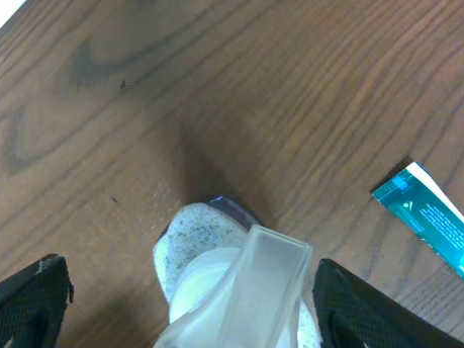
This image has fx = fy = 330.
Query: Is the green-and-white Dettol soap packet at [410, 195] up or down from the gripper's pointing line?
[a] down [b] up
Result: [a]
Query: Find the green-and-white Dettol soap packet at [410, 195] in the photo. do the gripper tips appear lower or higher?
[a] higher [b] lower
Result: [b]
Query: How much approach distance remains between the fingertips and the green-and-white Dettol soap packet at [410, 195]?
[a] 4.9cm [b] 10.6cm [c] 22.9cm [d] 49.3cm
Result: [b]
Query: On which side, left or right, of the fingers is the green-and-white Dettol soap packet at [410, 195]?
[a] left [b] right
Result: [b]
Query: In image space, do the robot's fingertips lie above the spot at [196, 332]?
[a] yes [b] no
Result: [a]
